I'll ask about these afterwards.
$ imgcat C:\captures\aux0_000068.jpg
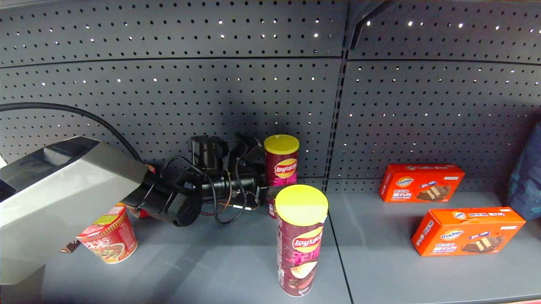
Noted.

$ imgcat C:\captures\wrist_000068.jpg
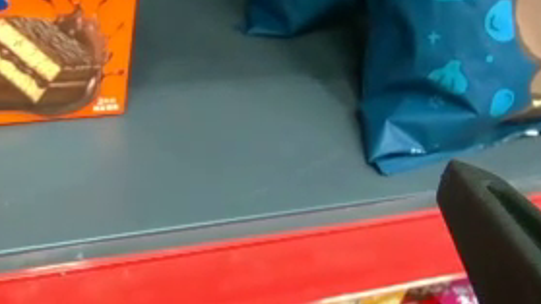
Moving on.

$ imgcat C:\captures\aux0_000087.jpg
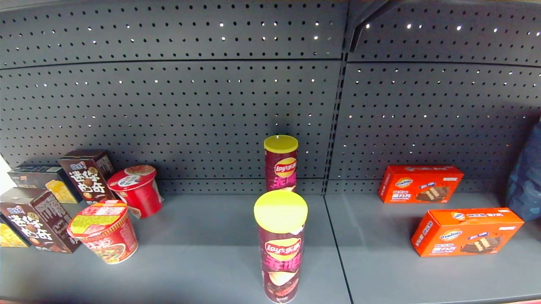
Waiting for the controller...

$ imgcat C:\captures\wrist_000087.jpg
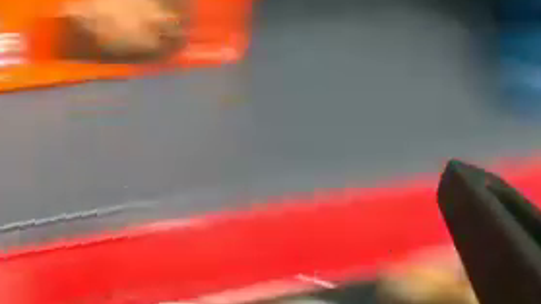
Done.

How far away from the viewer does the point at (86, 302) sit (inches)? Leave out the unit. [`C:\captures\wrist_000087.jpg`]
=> 9.8
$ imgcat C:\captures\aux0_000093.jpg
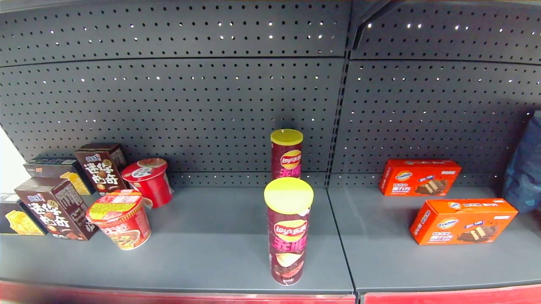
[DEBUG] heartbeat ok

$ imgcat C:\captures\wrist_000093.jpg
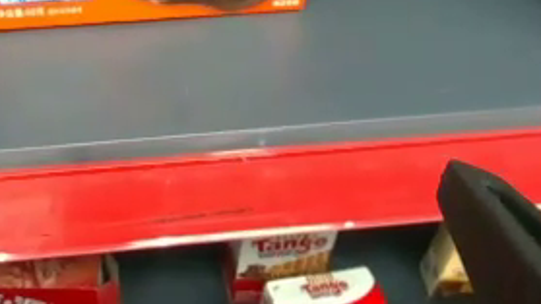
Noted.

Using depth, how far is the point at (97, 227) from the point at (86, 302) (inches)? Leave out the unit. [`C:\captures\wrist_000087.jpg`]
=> 1.3
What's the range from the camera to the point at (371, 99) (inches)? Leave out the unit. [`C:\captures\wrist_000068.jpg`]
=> 14.8
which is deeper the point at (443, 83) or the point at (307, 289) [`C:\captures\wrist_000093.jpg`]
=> point at (307, 289)
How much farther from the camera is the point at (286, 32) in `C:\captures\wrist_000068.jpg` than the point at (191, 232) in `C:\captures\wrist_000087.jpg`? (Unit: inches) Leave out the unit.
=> 7.6
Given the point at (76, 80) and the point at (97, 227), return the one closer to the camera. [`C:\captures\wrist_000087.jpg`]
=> point at (97, 227)
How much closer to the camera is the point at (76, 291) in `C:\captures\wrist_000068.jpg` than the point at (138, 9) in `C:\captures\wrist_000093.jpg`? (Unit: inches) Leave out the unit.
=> 2.7
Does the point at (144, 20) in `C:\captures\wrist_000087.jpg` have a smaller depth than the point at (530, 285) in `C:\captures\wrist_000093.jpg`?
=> no
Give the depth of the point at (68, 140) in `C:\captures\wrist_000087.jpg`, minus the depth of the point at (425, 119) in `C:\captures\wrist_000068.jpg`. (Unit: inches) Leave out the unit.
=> -2.9
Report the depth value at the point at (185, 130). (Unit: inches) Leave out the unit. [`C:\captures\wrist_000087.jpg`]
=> 11.5
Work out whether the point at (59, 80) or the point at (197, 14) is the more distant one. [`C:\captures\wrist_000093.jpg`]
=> point at (197, 14)
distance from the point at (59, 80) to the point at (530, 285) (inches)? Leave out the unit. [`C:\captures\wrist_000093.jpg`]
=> 9.5
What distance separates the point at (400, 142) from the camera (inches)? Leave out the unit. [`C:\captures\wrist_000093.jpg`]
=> 11.6
